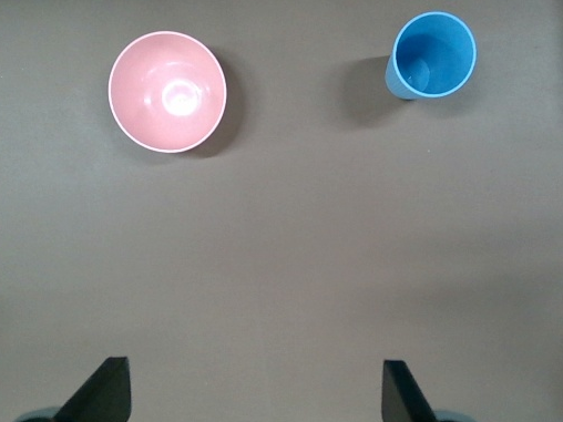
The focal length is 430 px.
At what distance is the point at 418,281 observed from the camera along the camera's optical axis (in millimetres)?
551

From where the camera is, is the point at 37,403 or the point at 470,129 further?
the point at 37,403

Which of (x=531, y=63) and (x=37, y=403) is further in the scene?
(x=37, y=403)

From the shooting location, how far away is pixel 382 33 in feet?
1.71

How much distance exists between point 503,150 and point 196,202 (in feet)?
1.29

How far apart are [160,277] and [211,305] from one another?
2.99 inches

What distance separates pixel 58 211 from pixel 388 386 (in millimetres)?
537

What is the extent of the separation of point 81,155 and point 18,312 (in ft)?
0.76

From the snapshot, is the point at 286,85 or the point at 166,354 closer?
the point at 286,85

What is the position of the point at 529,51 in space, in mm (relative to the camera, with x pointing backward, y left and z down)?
(-518, -304, -196)

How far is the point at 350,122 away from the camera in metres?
0.54

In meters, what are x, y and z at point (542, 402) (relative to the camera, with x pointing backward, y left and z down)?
(-0.560, -0.348, 0.256)

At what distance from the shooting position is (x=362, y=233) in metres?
0.55

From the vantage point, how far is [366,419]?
22.53 inches

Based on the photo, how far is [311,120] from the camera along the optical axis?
536 mm

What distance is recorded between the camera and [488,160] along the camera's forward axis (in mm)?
532

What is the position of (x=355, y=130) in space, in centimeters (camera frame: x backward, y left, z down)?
(-53.5, -9.2, -10.1)

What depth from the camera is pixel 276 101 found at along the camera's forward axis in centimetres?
53.6

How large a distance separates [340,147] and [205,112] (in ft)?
0.57

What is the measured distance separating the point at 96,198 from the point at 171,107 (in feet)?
0.50

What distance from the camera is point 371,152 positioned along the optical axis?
537mm
